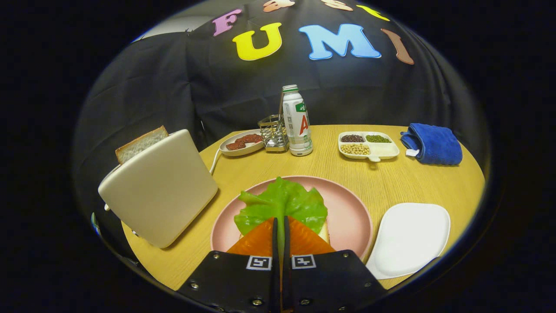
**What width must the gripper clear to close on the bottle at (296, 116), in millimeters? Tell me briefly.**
Measured across, the bottle at (296, 116) comes to 60 mm.

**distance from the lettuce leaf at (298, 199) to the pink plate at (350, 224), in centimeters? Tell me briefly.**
From the lettuce leaf at (298, 199) to the pink plate at (350, 224) it is 8.2 cm.

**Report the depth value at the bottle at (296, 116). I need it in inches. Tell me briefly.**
The camera sees the bottle at (296, 116) at a depth of 12.7 in.

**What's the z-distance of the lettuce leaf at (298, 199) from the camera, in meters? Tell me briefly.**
The z-distance from the camera to the lettuce leaf at (298, 199) is 0.176 m.

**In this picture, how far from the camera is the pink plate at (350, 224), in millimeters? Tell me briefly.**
The estimated depth of the pink plate at (350, 224) from the camera is 154 mm.

